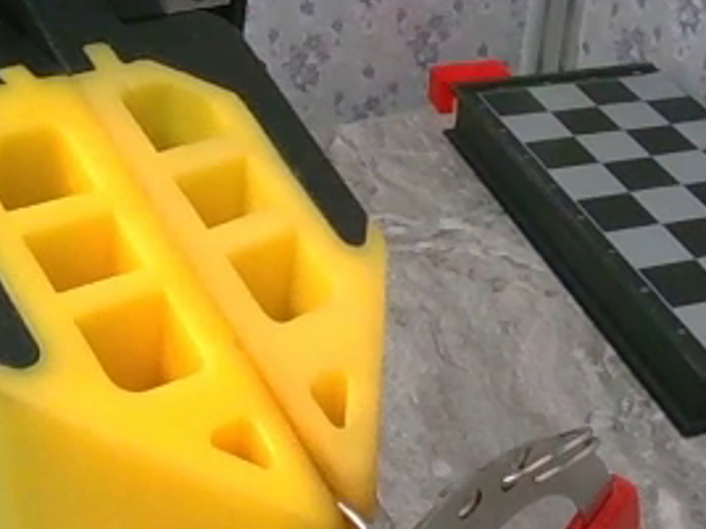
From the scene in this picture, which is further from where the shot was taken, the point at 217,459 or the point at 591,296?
the point at 591,296

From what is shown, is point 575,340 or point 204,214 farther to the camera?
point 575,340

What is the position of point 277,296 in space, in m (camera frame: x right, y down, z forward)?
(-0.009, 0.004, 0.121)

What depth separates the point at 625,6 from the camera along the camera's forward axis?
869 mm

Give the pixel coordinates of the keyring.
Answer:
(496, 509)

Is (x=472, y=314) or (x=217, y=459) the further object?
(x=472, y=314)

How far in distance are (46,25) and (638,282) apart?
0.502 metres

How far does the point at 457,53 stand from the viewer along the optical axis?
3.006 feet

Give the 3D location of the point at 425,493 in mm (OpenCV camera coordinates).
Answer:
(36, 113, 502)

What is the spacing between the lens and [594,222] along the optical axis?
0.637 metres

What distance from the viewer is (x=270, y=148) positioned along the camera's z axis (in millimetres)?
126

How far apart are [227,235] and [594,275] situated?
0.525 metres

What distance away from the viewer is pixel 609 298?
0.601m

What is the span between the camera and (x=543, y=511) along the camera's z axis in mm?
494

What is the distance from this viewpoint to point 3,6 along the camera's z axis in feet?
0.429

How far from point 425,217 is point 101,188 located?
60.4 centimetres

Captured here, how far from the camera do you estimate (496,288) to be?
0.647m
